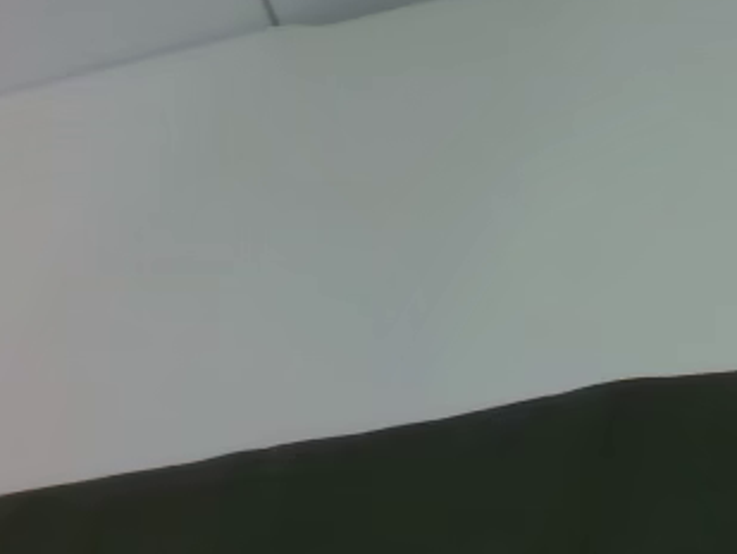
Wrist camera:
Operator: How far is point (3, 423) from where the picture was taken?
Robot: 63.2 cm
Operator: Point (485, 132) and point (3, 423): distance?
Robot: 25.0 cm
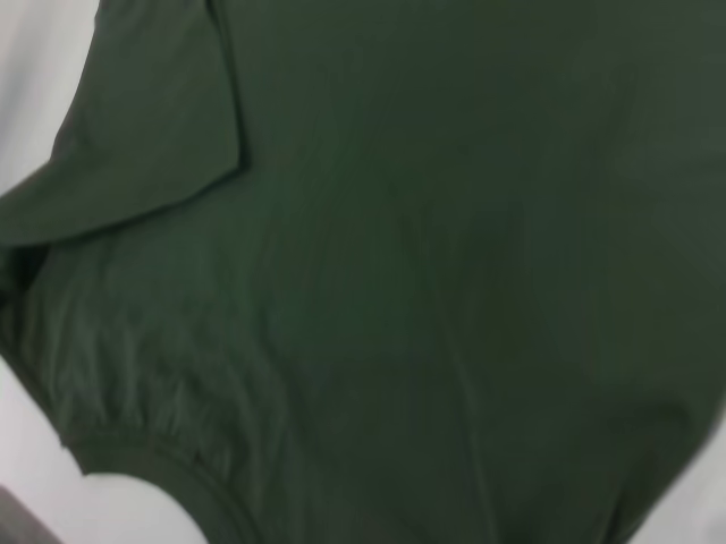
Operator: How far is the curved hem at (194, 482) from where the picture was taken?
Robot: 36.3 cm
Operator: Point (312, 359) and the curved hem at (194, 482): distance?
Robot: 9.5 cm
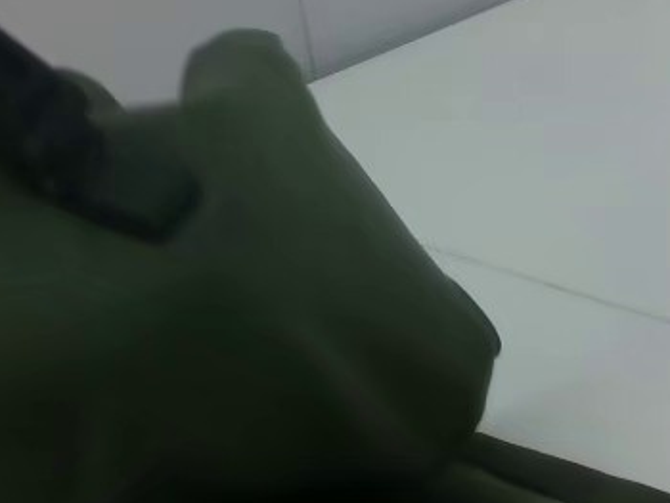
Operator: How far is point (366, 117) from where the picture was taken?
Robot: 84.3 cm
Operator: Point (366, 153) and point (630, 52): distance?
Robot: 23.0 cm
